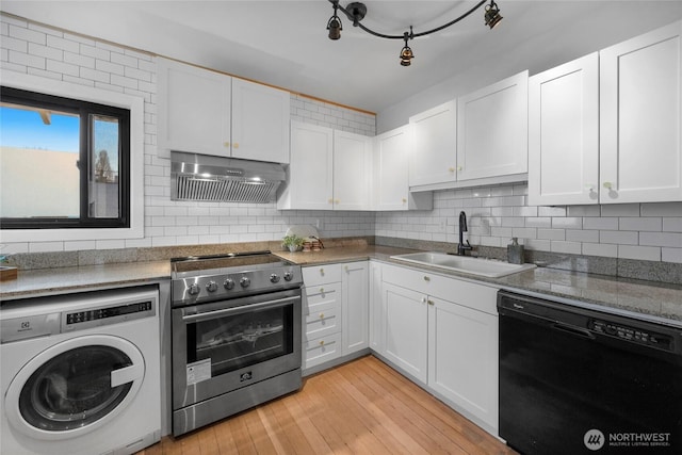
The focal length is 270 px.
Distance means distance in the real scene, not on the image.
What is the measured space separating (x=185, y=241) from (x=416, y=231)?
2.26 m

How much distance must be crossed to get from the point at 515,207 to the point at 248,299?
2118mm

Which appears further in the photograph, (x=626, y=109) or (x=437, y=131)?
(x=437, y=131)

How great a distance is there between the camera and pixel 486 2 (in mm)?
1661

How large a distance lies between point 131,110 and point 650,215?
3.56 metres

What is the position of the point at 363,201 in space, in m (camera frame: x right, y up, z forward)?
(0.26, 0.29, 3.08)

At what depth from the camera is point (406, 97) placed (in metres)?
3.05

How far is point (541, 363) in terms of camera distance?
1381 millimetres

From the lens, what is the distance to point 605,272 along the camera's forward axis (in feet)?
5.60

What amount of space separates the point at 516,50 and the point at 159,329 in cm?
316

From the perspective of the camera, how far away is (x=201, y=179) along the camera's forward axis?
2.21m

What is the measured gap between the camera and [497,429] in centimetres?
158

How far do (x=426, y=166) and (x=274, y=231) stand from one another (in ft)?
5.33

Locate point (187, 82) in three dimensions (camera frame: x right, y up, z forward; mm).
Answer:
(-1167, 1099, 2082)

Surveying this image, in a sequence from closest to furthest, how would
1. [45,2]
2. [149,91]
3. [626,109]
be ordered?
[626,109] < [45,2] < [149,91]

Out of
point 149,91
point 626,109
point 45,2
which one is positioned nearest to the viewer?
point 626,109

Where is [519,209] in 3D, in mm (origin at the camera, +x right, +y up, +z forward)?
(1379, 140, 2121)

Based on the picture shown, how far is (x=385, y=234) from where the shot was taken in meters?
3.45

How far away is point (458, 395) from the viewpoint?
5.87ft

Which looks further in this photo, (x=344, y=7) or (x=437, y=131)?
(x=437, y=131)

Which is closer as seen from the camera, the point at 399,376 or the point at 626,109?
the point at 626,109

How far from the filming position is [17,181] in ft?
6.22

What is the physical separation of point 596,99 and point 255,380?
268cm
